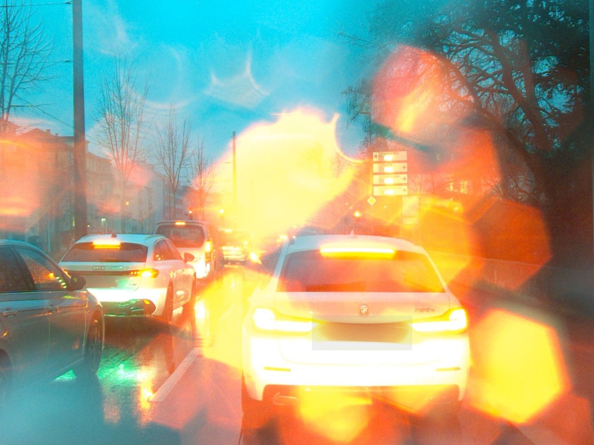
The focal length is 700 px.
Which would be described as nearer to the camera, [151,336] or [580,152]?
[151,336]

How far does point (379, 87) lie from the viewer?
29331mm

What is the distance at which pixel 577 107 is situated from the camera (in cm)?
1434

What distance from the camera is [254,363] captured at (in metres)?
5.13

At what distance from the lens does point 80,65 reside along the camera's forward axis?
19070 millimetres

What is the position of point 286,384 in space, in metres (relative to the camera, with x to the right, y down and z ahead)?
(-0.08, 1.09, 4.90)

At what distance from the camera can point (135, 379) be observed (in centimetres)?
1033

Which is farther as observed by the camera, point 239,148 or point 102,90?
point 239,148

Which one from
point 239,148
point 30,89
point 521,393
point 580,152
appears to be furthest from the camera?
point 239,148

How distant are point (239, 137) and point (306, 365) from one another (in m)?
56.7

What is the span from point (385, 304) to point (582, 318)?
7.71 m

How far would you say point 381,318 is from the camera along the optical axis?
497 cm

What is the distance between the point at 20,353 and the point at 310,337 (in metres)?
2.18

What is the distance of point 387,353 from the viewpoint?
4.92m

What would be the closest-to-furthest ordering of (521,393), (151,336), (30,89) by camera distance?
1. (521,393)
2. (151,336)
3. (30,89)

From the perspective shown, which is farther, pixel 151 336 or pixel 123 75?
pixel 123 75

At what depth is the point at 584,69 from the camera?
1383cm

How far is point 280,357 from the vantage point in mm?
4898

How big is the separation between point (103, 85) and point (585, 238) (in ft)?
55.3

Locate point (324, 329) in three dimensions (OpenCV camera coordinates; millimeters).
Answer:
(201, 728, 4959)

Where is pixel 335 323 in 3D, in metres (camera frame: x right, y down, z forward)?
(0.28, 0.69, 4.97)

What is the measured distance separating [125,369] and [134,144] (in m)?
15.3

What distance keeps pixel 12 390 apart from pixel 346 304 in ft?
8.09
